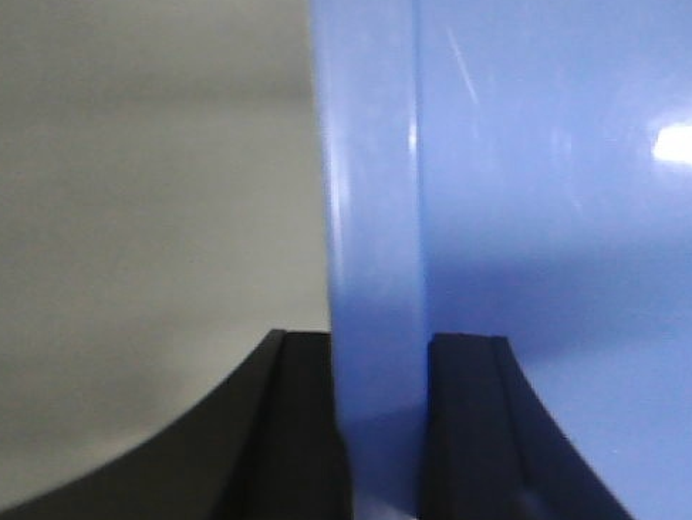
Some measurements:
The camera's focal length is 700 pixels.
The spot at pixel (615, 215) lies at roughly 144 mm from the camera.
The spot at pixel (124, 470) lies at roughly 73 mm from the camera.
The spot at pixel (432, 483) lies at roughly 78 mm from the camera.
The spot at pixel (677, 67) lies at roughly 137 mm from the camera.
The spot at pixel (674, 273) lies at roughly 148 mm from the camera.
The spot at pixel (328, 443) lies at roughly 86 mm from the camera.
